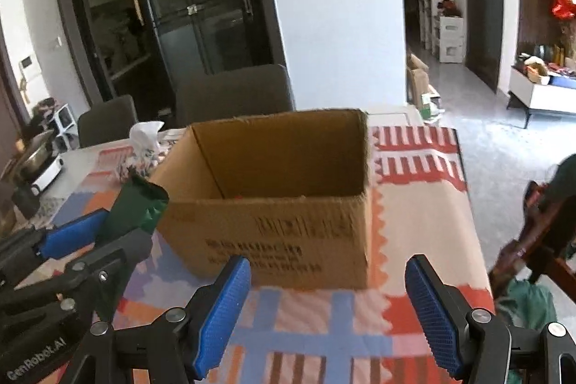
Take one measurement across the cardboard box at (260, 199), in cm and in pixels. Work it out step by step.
Real span ≈ 20.2 cm
Endpoints: (259, 116), (262, 284)
Span in the image = sqrt((262 - 259)^2 + (284 - 116)^2) = 168 px
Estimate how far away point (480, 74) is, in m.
2.67
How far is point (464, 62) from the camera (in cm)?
301.7
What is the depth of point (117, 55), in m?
2.11
